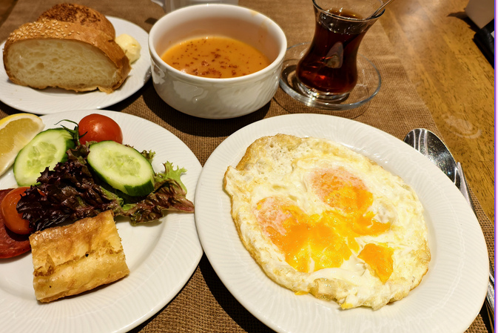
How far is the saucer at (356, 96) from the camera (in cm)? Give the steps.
Edges: (282, 66), (379, 89)
Actual size ≈ 10.6 cm
Apparent size = √((379 - 282)² + (89 - 66)²) = 100 px
Focal length ≈ 400 px
Distance from the camera = focal length · actual size / apparent size = 400 · 10.6 / 100 = 42.4 cm
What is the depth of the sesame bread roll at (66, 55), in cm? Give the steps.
Edges: (2, 51), (128, 59)
Actual size ≈ 12.6 cm
Apparent size = √((128 - 2)² + (59 - 51)²) = 126 px
Distance from the camera = focal length · actual size / apparent size = 400 · 12.6 / 126 = 40.0 cm
